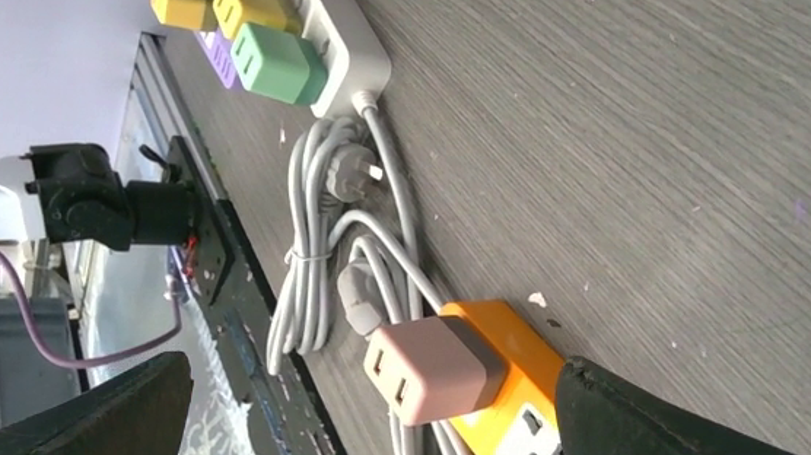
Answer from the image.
<question>Determine whether the teal plug near (282, 73) is within 100 millimetres of the end-effector fingertips.</question>
<answer>No.</answer>
